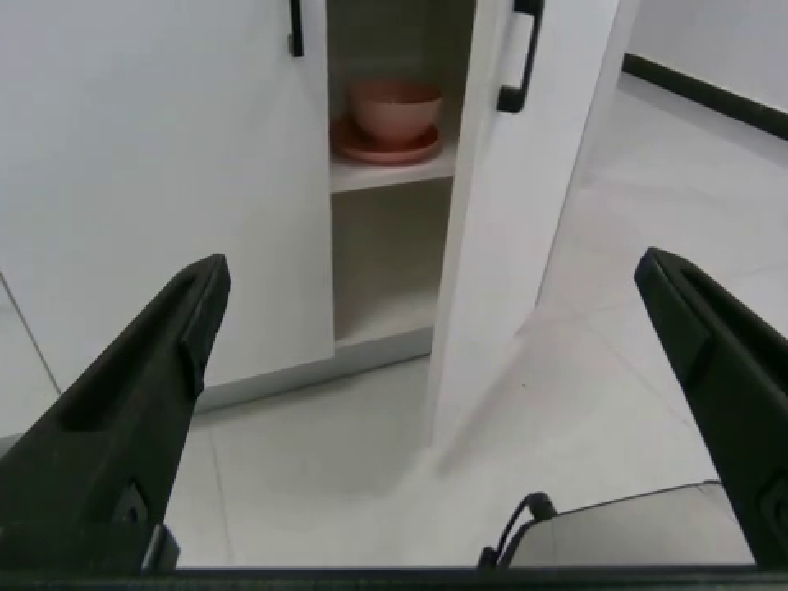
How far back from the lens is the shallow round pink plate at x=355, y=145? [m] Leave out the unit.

0.763

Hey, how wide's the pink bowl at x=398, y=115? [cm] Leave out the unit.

12.5

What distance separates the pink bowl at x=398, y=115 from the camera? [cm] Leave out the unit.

74.6

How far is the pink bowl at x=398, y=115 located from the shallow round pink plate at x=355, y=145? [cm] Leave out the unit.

7.3

